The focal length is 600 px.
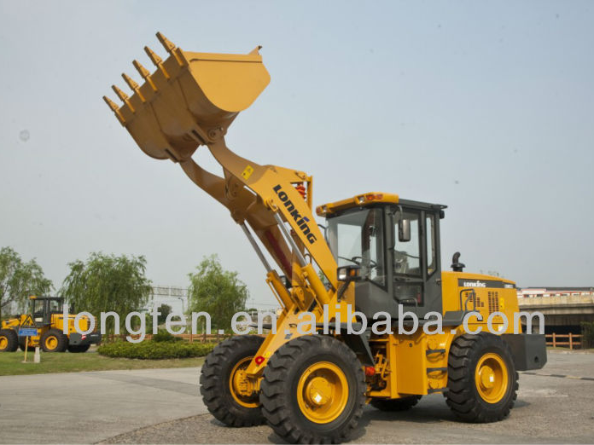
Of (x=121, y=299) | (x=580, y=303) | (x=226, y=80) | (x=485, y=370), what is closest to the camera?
(x=226, y=80)

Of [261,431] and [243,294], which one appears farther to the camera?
[243,294]

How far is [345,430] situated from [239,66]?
5007 millimetres

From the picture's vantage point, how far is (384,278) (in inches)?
361

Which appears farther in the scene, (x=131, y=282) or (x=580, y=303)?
(x=580, y=303)

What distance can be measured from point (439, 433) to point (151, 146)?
5.81 metres

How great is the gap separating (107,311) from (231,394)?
26.9 meters

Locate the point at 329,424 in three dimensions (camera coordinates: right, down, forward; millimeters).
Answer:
(415, 2558, 7590)

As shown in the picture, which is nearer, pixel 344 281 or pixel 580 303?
pixel 344 281

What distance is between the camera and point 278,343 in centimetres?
855

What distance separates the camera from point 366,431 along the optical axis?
855cm

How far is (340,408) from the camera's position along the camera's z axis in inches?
308

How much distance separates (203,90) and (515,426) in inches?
263

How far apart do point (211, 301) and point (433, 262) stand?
96.3ft

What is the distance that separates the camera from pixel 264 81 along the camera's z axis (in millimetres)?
8334

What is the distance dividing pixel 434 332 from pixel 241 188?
12.3ft

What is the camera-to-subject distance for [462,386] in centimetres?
906

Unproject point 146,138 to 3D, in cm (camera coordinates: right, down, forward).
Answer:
(-218, -122, 873)

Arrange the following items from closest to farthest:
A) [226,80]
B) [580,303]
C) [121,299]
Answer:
[226,80] < [121,299] < [580,303]

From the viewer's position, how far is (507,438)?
26.2ft

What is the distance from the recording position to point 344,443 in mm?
7724

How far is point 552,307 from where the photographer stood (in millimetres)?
49015

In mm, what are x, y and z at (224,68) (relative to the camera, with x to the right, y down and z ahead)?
(-974, -2057, 8043)
